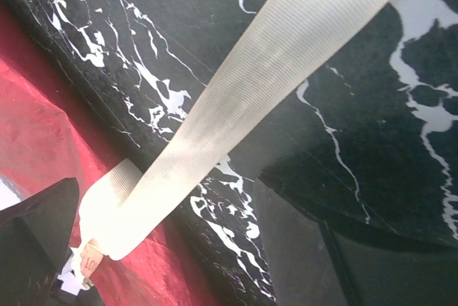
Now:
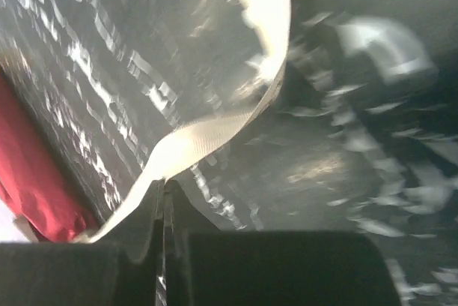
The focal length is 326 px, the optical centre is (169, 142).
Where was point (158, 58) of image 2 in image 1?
out of view
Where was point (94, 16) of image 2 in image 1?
out of view
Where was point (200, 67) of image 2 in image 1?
out of view
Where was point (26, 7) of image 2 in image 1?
out of view
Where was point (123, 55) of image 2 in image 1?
out of view
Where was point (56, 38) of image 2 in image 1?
out of view
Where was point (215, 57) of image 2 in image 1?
out of view
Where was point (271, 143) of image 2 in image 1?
out of view
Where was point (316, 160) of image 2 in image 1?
out of view
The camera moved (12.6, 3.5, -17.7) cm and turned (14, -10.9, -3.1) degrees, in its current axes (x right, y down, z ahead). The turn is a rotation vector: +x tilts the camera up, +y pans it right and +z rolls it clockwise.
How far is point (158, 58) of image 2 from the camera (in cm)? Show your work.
Same point in image 1: out of view, so can't triangulate
Depth: about 18.1 cm
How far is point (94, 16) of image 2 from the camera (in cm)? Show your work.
Same point in image 1: out of view, so can't triangulate
Depth: about 21.1 cm
